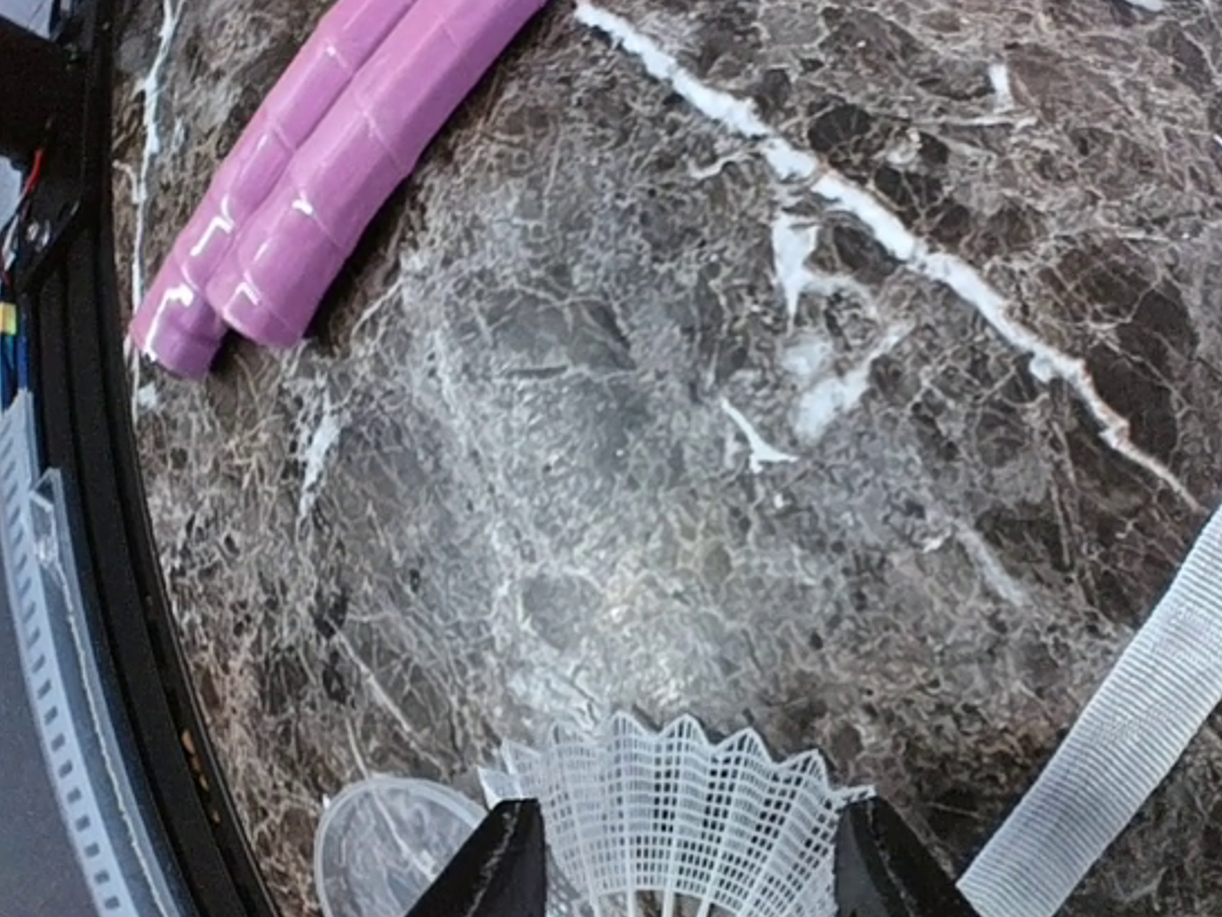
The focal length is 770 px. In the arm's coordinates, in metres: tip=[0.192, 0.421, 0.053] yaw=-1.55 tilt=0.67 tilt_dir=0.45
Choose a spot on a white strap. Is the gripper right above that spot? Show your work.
White strap: at (1193, 644)
Going straight down, the gripper lands at: (763, 762)
Offset right in the image ≈ 0.077 m
Offset up in the image ≈ 0.020 m
Image right, in the arm's axes = (cos(yaw), sin(yaw)) = (cos(-1.55), sin(-1.55)) = (0.021, -1.000)
Image up, in the arm's axes = (-sin(yaw), cos(yaw)) = (1.000, 0.021)
Move = offset right × image right + offset up × image up = 0.077 × (0.021, -1.000) + 0.020 × (1.000, 0.021) = (0.022, -0.077) m
Target = tip + move = (0.192, 0.421) + (0.022, -0.077) = (0.214, 0.344) m
Distance to move = √(0.022² + (-0.077)²) = 0.080 m
Lined up (within 0.02 m)? 0.080 ≥ 0.02, so no
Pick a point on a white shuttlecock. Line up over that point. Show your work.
White shuttlecock: at (691, 846)
Going straight down, the gripper lands at: (763, 762)
Offset right in the image ≈ -0.013 m
Offset up in the image ≈ -0.018 m
Image right, in the arm's axes = (cos(yaw), sin(yaw)) = (cos(-1.55), sin(-1.55)) = (0.021, -1.000)
Image up, in the arm's axes = (-sin(yaw), cos(yaw)) = (1.000, 0.021)
Move = offset right × image right + offset up × image up = -0.013 × (0.021, -1.000) + (-0.018) × (1.000, 0.021) = (-0.018, 0.013) m
Target = tip + move = (0.192, 0.421) + (-0.018, 0.013) = (0.174, 0.434) m
Distance to move = √((-0.018)² + 0.013²) = 0.022 m
Already lined up (within 0.02 m)? 0.022 ≥ 0.02, so no
